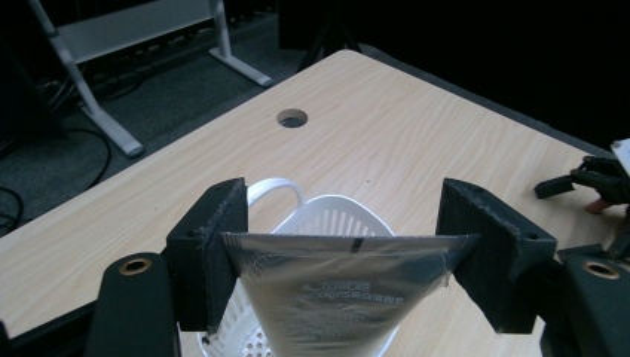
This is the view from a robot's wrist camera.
- depth reading for point (485, 214): 7.9 centimetres
- depth reading for point (251, 198): 20.6 centimetres
- depth reading for point (480, 131): 50.6 centimetres
- depth reading for point (115, 258): 33.9 centimetres
- depth reading for point (511, 262): 6.8 centimetres
- depth reading for point (324, 183): 42.1 centimetres
- point (302, 311) camera range: 8.4 centimetres
- point (485, 214) / point (324, 183) distance: 34.3 centimetres
